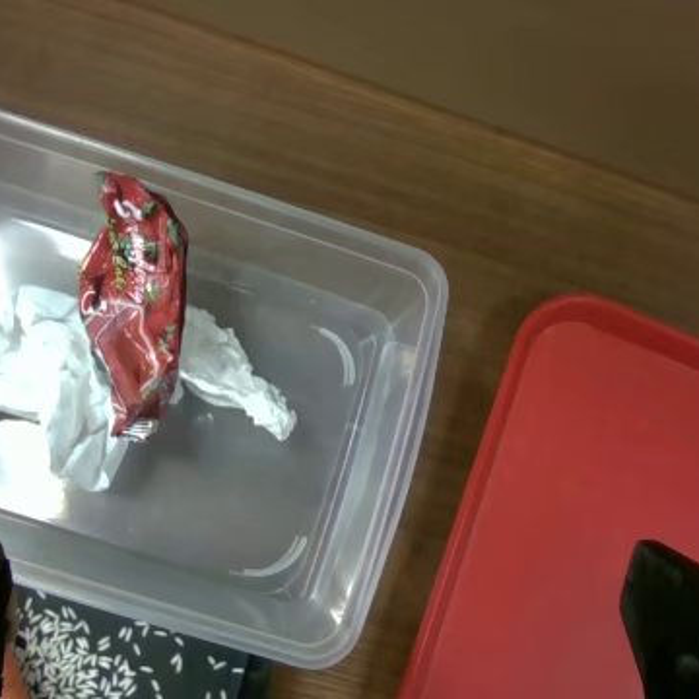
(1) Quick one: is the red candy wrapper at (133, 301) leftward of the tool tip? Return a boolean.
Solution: True
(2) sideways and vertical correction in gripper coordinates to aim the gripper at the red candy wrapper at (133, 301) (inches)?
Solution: The in-plane displacement from the gripper axis to the red candy wrapper at (133, 301) amounts to 3.7 in to the left and 1.7 in down.
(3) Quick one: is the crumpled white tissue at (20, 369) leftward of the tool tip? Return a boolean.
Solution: True
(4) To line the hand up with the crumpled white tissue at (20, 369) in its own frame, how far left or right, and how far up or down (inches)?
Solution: Move 6.3 in to the left and 3.2 in down.
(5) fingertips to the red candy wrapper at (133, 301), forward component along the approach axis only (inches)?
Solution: Looks like 8.7 in.
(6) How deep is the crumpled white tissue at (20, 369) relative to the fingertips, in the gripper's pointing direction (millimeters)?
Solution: I'd say 221 mm.
